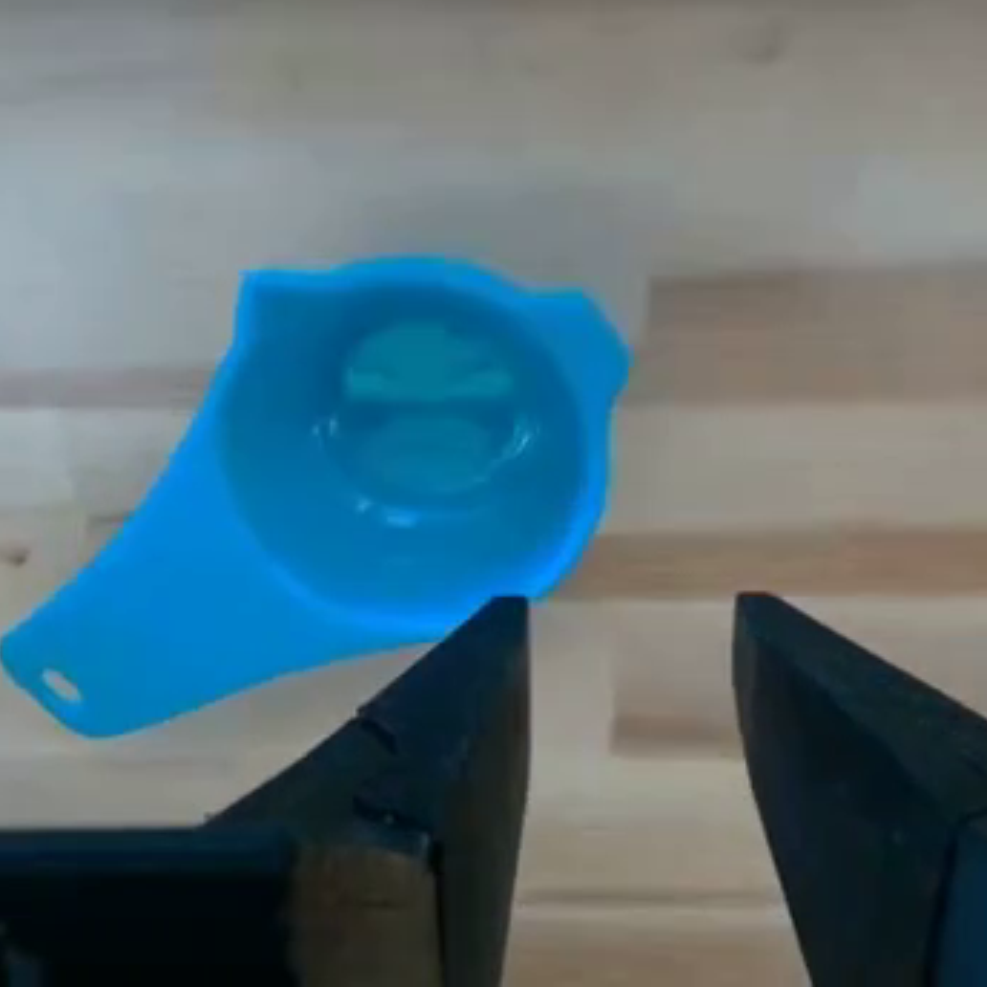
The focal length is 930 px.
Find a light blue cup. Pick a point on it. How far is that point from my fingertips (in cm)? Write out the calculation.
Where the fingertips would meet: pixel (644, 632), depth ≈ 10.9 cm
Light blue cup: pixel (380, 489), depth ≈ 17.0 cm
Forward = object depth − fingertip depth = 17.0 − 10.9 = 6.1 cm
Right of the fingertips ≈ -4.2 cm
Down from the fingertips ≈ -1.6 cm
Straight-line distance = √(forward² + right² + down²) = √(6.1² + (-4.2)² + (-1.6)²) = 7.6 cm
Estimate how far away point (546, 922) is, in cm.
24.0
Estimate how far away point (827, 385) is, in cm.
18.4
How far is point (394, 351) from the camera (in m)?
0.154
